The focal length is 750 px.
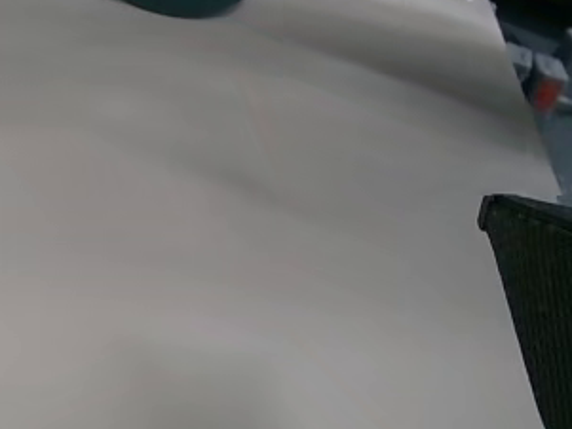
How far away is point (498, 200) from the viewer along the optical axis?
9.9 centimetres

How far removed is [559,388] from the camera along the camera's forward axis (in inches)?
3.58

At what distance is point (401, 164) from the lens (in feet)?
0.854

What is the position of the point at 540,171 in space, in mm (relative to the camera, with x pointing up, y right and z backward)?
(16, 89, -284)

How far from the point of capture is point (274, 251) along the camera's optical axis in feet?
0.676

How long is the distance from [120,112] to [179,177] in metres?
0.035

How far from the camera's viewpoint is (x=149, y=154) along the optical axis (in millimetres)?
223

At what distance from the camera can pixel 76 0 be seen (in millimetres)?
284

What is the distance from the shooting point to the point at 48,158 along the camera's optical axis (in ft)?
0.680

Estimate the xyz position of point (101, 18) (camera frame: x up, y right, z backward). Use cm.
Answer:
(7.6, -7.1, -28.0)

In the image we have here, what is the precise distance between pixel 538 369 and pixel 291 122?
17.5 cm

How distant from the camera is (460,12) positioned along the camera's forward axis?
0.388 metres

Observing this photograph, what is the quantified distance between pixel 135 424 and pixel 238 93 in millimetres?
143

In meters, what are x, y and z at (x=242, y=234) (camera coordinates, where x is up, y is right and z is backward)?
(-0.005, -0.012, -0.207)

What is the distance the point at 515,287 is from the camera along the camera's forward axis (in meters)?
0.099
